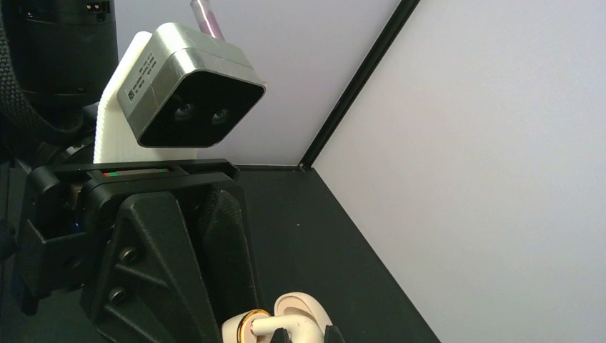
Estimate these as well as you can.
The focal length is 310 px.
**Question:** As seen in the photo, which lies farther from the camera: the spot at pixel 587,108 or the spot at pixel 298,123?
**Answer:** the spot at pixel 298,123

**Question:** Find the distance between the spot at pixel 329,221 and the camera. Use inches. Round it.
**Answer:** roughly 32 inches

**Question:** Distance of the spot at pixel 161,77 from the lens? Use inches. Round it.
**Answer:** roughly 4 inches

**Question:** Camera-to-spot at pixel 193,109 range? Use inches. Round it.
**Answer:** roughly 5 inches

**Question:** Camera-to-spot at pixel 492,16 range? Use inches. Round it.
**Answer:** roughly 25 inches

